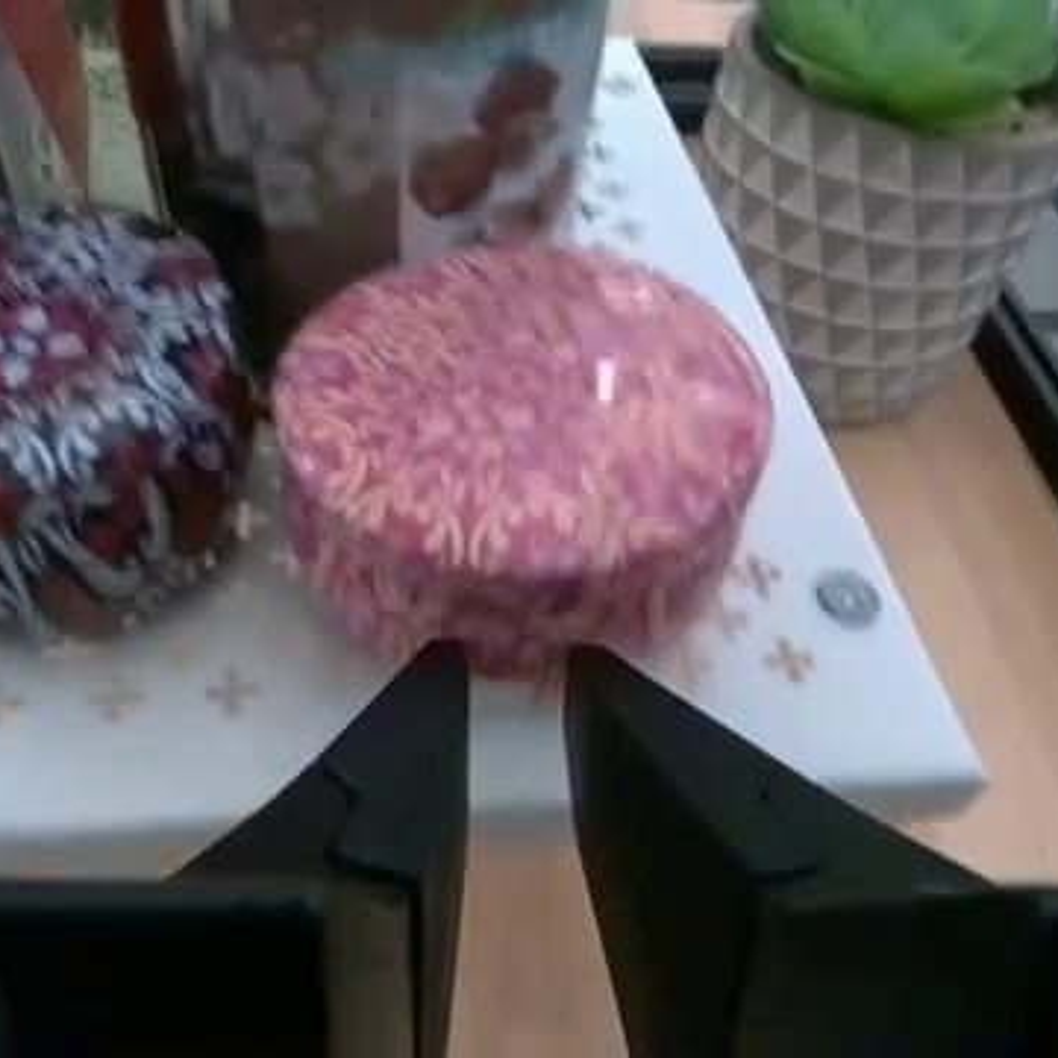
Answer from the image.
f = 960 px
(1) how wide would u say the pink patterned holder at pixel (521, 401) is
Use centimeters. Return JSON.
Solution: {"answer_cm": 5.9}
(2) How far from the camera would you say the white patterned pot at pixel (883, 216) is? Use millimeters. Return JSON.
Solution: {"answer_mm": 326}
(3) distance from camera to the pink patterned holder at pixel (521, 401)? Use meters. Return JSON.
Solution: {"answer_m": 0.116}
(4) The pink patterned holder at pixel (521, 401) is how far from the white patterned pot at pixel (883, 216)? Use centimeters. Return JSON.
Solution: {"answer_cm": 27.0}
